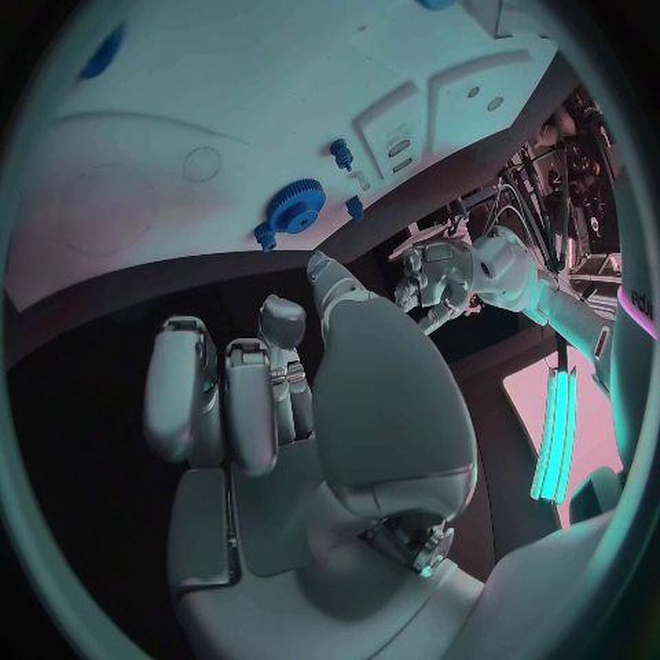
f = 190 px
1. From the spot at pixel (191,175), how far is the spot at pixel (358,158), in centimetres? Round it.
14 cm
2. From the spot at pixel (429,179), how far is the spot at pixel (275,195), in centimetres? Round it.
28 cm
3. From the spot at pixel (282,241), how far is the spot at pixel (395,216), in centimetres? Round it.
30 cm
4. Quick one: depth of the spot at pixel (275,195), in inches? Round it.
6 in
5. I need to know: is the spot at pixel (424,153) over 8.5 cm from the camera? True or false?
true
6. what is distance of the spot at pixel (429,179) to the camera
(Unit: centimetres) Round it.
25 cm
